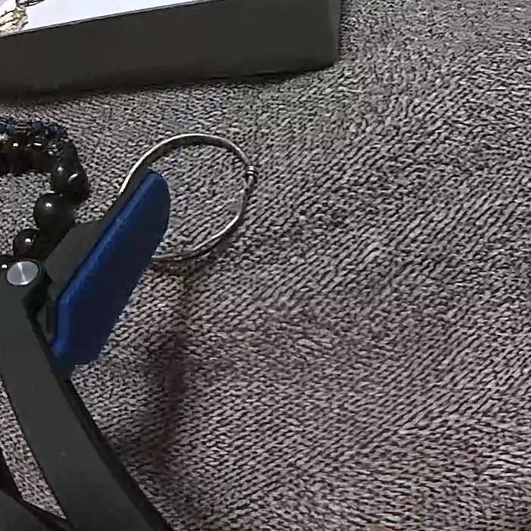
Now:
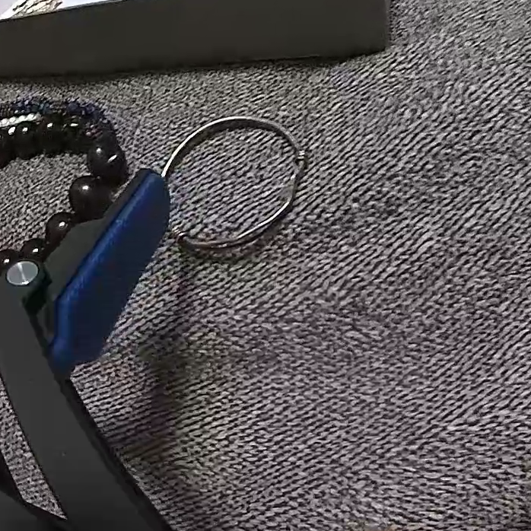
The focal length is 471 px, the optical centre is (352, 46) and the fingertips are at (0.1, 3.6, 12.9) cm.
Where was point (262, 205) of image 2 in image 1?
[214, 219]
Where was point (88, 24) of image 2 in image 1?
[52, 45]
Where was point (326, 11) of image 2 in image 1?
[275, 29]
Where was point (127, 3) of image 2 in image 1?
[89, 23]
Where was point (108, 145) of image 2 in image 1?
[69, 164]
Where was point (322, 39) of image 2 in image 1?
[273, 55]
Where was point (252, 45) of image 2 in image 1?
[207, 62]
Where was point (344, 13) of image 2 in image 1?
[293, 30]
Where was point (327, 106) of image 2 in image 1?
[276, 121]
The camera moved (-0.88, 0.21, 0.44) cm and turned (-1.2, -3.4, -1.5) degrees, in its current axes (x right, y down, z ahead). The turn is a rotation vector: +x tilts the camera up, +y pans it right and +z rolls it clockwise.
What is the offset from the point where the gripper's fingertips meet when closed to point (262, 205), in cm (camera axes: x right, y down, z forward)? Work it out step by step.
Match in image 1: (214, 219)
Lens distortion: too large to triangulate
Estimated depth ≈ 13.2 cm
Right of the camera ≈ -2.7 cm
Down from the camera ≈ 4.7 cm
From the fingertips = (right, down, depth) - fingertips = (-2.7, 4.7, 13.2) - (0.1, 3.6, 12.9) = (-2.8, 1.1, 0.3) cm
Is that point where the fingertips would close? maybe
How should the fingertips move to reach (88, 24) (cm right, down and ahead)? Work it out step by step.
Match in image 1: (52, 45)
Lens distortion: too large to triangulate
Estimated depth ≈ 17.8 cm
Right of the camera ≈ -11.2 cm
Down from the camera ≈ -0.9 cm
From the fingertips = (right, down, depth) - fingertips = (-11.2, -0.9, 17.8) - (0.1, 3.6, 12.9) = (-11.3, -4.5, 4.9) cm
Is that point where the fingertips would close? no
